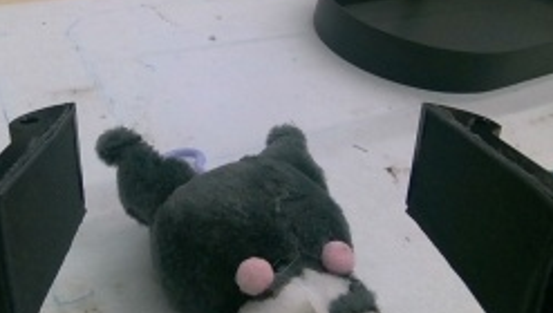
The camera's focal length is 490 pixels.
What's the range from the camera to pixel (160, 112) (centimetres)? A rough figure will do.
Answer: Maybe 26 centimetres.
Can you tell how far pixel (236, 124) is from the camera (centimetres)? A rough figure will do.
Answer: Roughly 27 centimetres.
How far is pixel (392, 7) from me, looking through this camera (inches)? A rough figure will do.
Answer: The camera is 17 inches from pixel (392, 7).
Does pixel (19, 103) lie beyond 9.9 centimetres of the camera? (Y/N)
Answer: Y
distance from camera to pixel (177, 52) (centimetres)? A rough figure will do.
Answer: The camera is 31 centimetres from pixel (177, 52).
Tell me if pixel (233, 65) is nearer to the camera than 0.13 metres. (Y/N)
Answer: N
